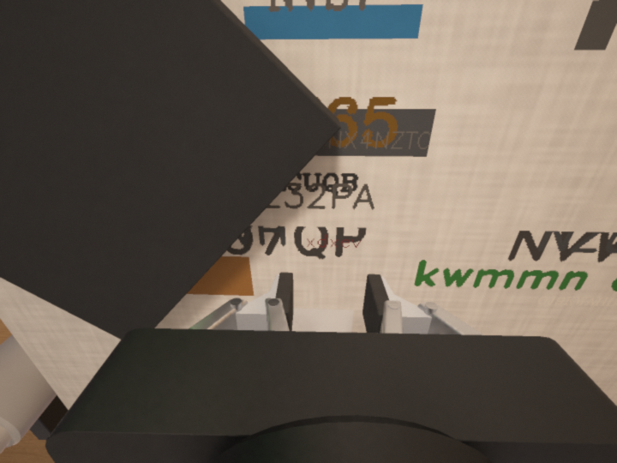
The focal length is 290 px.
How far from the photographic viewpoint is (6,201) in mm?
166

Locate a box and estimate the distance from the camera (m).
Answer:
(139, 149), 0.147 m

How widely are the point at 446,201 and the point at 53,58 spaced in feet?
0.695

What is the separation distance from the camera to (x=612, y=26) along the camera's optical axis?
134 mm

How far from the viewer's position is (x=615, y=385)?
26.2cm

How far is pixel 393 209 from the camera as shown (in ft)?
0.607

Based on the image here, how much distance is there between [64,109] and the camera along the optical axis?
139 millimetres

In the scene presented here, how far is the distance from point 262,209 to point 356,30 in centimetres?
9.9

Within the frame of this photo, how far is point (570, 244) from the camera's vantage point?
0.192 m

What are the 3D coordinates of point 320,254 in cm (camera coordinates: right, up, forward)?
(0.8, -1.6, 20.5)

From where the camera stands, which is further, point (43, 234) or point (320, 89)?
point (43, 234)

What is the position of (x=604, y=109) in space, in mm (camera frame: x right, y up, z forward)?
(153, 63, 151)

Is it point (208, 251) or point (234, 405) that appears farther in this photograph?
point (208, 251)

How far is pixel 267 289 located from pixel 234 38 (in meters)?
0.160

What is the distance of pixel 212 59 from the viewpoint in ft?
0.414

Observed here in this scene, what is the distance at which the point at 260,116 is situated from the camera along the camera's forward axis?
0.137 metres

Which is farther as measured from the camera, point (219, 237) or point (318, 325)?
point (318, 325)

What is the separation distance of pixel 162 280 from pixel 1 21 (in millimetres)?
142
